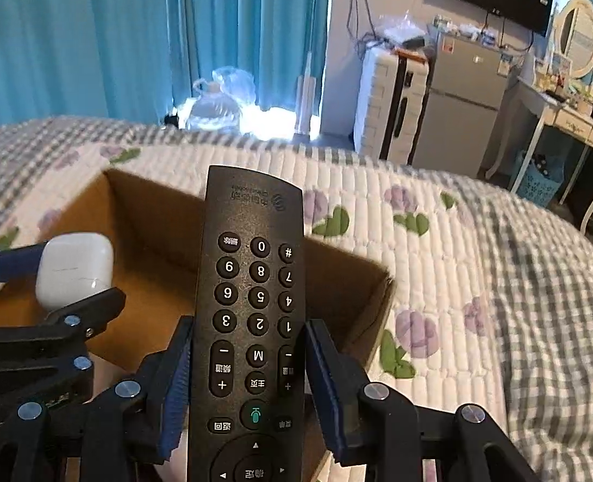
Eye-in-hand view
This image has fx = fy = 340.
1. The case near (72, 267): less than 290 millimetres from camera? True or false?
true
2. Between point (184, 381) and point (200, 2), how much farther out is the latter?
1513 millimetres
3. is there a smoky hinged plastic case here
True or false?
false
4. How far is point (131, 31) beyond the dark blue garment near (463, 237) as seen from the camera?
no dark blue garment in this image
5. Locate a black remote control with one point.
(252, 337)
